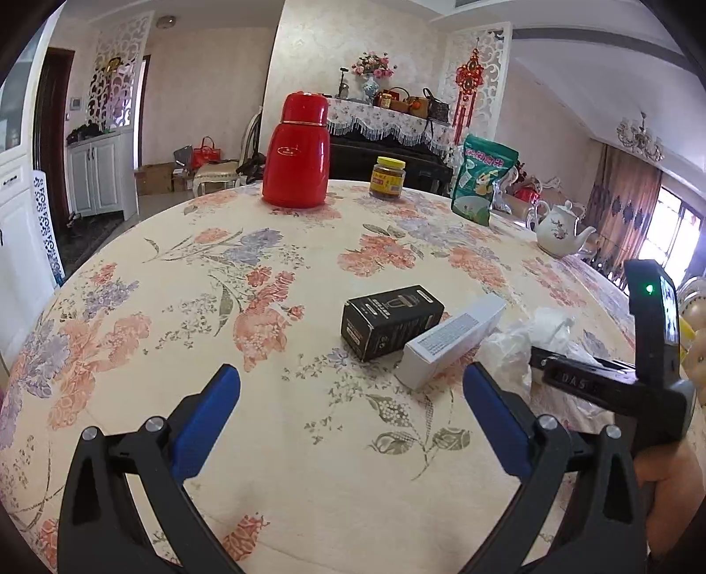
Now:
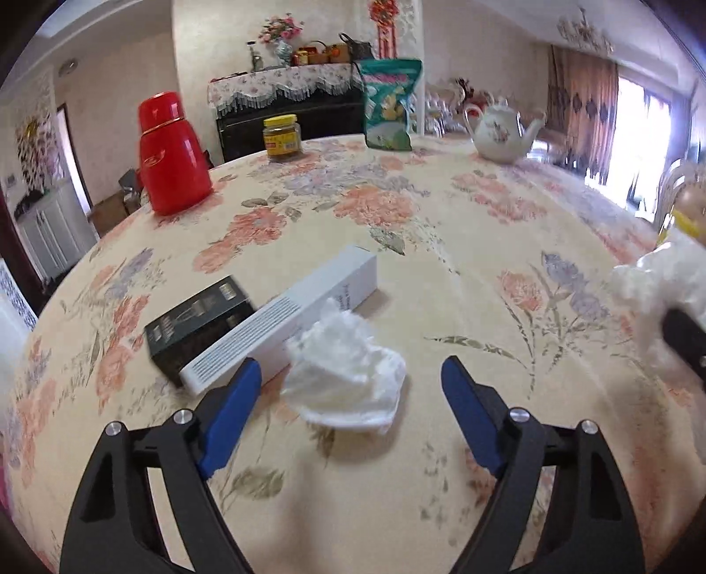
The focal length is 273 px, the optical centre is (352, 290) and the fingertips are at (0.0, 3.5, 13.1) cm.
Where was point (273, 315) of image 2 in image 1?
[464, 322]
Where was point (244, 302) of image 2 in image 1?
[441, 308]
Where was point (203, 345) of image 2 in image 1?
[407, 330]
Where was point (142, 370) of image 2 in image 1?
[309, 339]
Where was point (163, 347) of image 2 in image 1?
[383, 322]
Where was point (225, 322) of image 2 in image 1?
[427, 317]
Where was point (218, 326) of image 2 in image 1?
[422, 319]
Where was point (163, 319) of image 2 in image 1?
[371, 300]
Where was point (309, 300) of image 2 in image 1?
[482, 320]
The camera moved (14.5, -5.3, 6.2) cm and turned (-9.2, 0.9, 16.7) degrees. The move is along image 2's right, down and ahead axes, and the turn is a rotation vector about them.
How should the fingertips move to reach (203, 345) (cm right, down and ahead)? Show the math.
Same point in image 1: (407, 330)
Lens distortion: too large to triangulate
Estimated depth ≈ 16.1 cm
Right of the camera ≈ -10.0 cm
Down from the camera ≈ 3.7 cm
From the fingertips = (right, down, depth) − fingertips = (-10.0, 3.7, 16.1) − (0.0, 3.5, 13.1) = (-10.0, 0.2, 3.0) cm
Is that point where the fingertips would close? no
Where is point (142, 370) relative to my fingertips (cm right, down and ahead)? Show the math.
Same point in image 1: (309, 339)
Lens distortion: too large to triangulate
Estimated depth ≈ 17.1 cm
Right of the camera ≈ -17.6 cm
Down from the camera ≈ 6.7 cm
From the fingertips = (right, down, depth) − fingertips = (-17.6, 6.7, 17.1) − (0.0, 3.5, 13.1) = (-17.6, 3.2, 4.0) cm
Is that point where the fingertips would close? no
